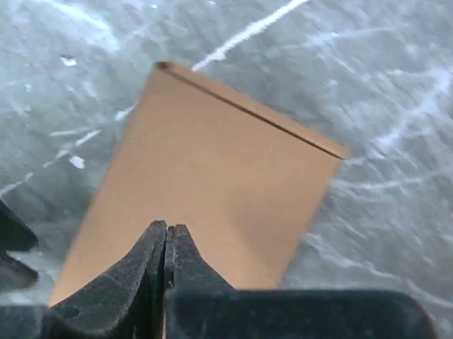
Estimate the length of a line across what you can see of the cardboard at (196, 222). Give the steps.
Physical span ≈ 11.1 cm
Edges: (104, 179), (287, 265)
Span in pixels = sqrt((287 - 104)^2 + (265 - 179)^2) = 202 px
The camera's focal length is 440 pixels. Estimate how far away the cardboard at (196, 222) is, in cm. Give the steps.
Depth = focal length * physical span / span in pixels = 440 * 11.1 / 202 = 24.2 cm
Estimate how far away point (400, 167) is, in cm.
24.0
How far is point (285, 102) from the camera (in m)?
0.24
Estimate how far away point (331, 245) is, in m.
0.25
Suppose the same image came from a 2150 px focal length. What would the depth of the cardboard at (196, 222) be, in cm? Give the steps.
Depth = focal length * physical span / span in pixels = 2150 * 11.1 / 202 = 118.1 cm
